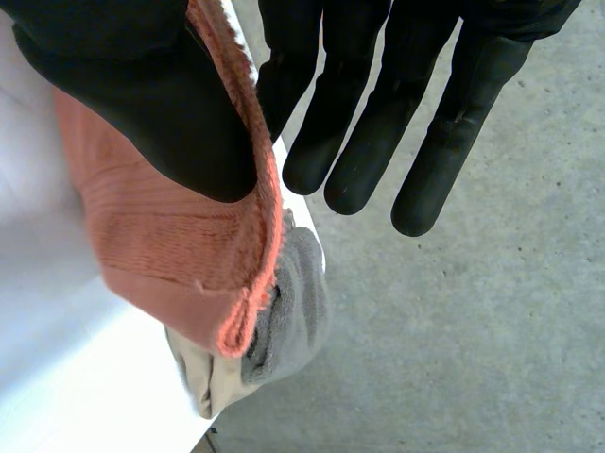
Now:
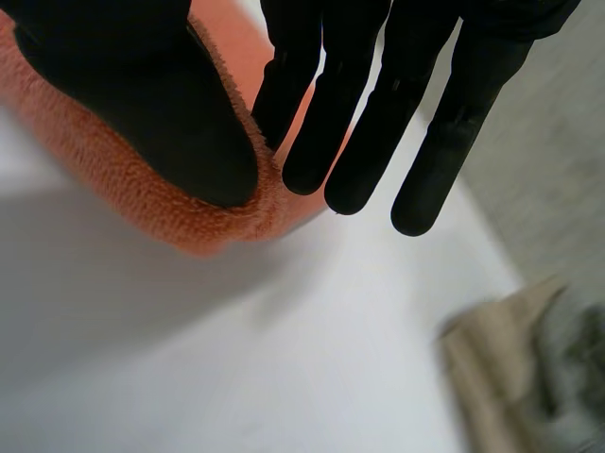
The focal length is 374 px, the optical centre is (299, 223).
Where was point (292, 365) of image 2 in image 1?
[33, 224]
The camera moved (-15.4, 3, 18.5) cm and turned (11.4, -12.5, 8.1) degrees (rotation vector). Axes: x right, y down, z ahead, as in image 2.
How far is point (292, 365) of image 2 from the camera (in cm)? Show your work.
In image 1: (33, 224)
Lens distortion: small
Corrected for the turn = (33, 224) rotated by (-11.4, 12.5, -8.1) degrees = (143, 324)
Parallax in x = 143 - 292 = -149 px
Pixels from centre = 143 - 299 = -156 px
Depth = (focal length · move right - pixels from centre · move ahead) / parallax = (374 · (-15.4) - (-156) · 18.5) / (-149) = (-5759.6 - (-2886)) / (-149) = -2873.6 / (-149) = 19.3 cm
